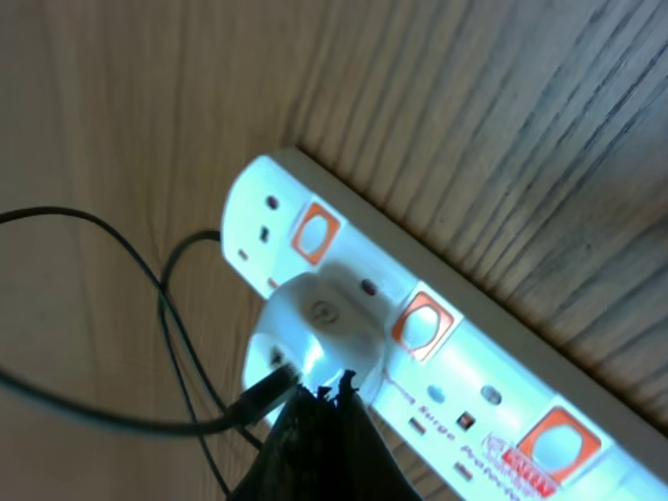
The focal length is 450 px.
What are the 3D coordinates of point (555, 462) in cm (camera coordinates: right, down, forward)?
(7.0, 6.7, 14.1)

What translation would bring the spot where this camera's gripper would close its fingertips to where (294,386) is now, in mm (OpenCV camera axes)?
(-14, 12, 61)

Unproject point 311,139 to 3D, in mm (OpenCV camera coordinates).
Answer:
(-10, -48, 197)

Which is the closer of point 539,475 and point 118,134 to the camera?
point 539,475

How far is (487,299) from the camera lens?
6.37 inches

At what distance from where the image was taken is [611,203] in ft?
0.415

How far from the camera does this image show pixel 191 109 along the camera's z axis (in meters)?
0.251

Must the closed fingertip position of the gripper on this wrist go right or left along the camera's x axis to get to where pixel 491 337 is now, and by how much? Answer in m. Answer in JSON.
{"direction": "right", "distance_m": 0.052}

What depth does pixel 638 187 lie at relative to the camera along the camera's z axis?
4.75 inches

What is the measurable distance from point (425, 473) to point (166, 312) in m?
0.253

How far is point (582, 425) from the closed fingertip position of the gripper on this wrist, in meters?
0.088

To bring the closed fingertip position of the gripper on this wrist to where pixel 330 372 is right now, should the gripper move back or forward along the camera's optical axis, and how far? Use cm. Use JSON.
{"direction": "forward", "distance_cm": 5.4}

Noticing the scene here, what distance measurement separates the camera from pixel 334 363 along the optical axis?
148mm

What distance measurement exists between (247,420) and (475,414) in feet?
0.252

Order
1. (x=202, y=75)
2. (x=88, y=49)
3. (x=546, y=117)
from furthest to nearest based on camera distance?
(x=88, y=49), (x=202, y=75), (x=546, y=117)

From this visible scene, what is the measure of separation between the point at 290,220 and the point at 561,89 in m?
0.108

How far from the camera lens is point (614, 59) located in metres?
0.114

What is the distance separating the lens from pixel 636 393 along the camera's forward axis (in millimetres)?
141

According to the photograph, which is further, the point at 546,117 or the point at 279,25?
the point at 279,25

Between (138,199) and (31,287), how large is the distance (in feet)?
0.822

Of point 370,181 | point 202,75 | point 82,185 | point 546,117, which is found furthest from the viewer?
point 82,185

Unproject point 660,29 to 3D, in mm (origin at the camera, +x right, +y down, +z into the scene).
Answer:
(78, -53, 106)

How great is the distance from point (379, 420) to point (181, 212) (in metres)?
0.183

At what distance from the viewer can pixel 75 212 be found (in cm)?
45.9

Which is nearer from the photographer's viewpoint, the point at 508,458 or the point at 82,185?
the point at 508,458

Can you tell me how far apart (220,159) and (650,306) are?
0.678 ft

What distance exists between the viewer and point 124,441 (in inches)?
27.80
